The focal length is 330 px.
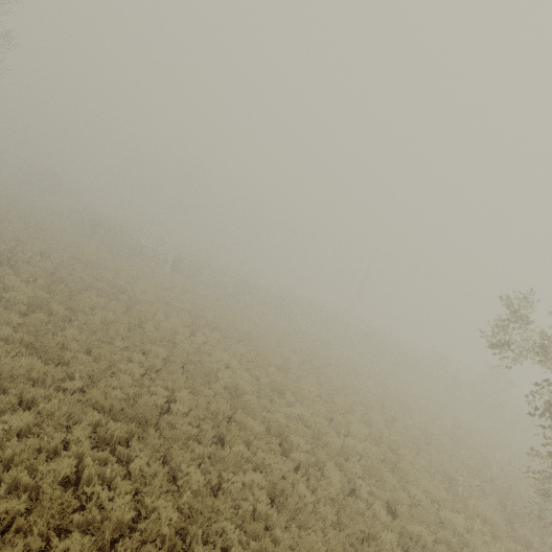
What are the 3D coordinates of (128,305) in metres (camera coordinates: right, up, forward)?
(-6.78, -1.44, 15.48)

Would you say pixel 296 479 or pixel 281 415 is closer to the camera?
pixel 296 479

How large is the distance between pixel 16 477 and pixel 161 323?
9.40 metres

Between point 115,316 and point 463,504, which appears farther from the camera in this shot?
point 115,316

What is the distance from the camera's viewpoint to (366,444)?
1097cm

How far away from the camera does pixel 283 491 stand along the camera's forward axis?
284 inches

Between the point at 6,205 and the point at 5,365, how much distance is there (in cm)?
2604

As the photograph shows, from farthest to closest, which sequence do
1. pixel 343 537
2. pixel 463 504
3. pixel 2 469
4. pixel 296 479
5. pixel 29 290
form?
1. pixel 29 290
2. pixel 463 504
3. pixel 296 479
4. pixel 343 537
5. pixel 2 469

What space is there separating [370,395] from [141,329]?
11.1 meters

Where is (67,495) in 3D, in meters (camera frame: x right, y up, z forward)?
(-3.33, -3.52, 5.22)

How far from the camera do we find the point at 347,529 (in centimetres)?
666

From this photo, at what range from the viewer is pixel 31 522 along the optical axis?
438cm

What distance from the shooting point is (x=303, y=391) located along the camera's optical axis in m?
13.4

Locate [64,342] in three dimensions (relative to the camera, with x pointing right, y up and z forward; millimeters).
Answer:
(-6189, -1989, 9839)

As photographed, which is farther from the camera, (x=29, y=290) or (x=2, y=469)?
(x=29, y=290)

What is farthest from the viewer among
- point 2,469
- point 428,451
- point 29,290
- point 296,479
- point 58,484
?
point 428,451

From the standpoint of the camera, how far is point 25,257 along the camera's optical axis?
52.1 ft

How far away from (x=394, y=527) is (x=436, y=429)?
925 centimetres

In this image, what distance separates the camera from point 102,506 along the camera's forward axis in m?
5.19

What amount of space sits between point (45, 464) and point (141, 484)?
1.64 m
